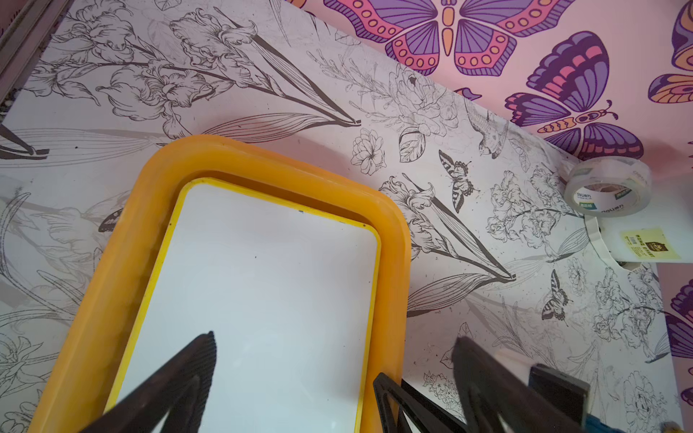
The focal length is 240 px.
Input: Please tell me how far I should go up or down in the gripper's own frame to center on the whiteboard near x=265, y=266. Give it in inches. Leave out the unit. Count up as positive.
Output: -2.6
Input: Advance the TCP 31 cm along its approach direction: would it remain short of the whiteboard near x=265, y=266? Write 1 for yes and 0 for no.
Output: 0
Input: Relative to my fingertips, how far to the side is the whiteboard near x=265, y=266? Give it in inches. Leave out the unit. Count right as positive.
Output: -2.7
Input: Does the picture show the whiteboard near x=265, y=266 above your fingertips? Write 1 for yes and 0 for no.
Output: 1
